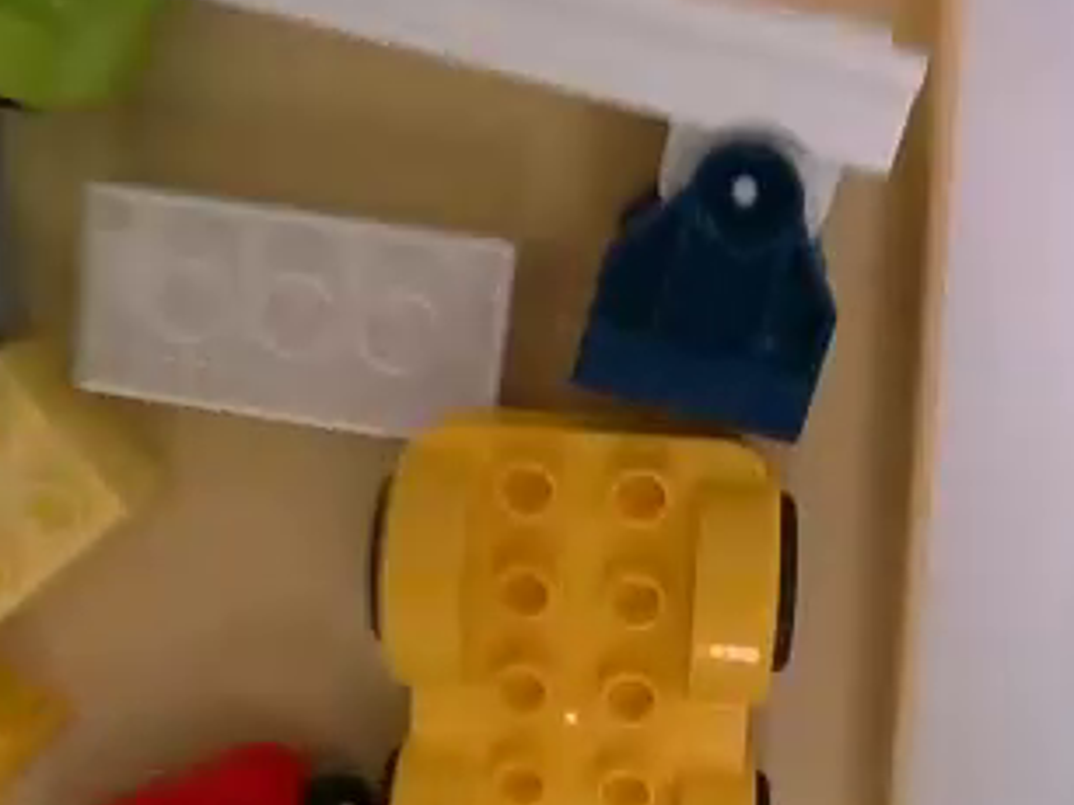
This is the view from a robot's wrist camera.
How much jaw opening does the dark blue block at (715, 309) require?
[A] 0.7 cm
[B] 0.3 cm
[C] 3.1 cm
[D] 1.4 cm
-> [C]
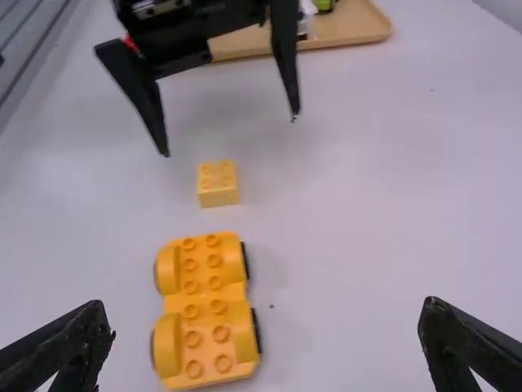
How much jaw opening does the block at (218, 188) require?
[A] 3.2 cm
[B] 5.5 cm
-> [A]
